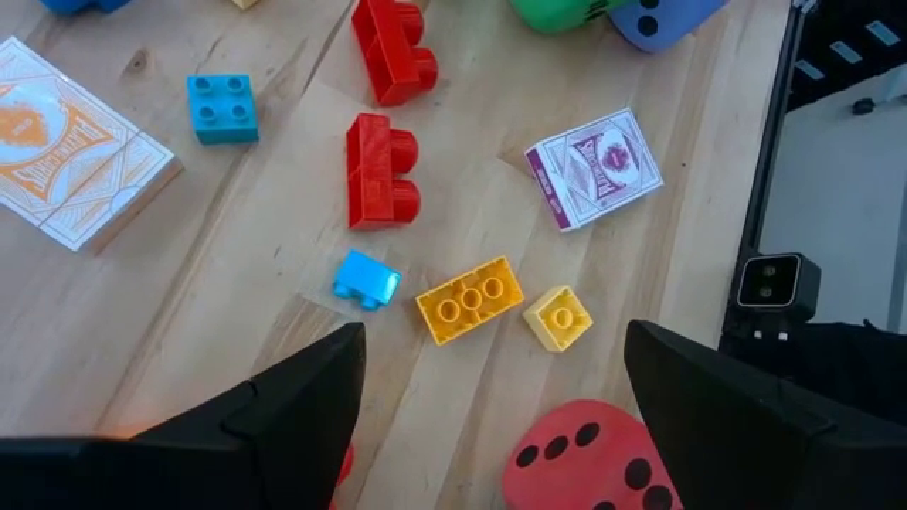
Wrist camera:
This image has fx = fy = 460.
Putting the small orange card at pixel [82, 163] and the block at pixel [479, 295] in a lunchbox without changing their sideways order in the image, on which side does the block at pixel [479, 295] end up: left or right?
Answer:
Right
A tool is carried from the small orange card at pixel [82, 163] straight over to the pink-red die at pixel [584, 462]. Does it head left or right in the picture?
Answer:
Right
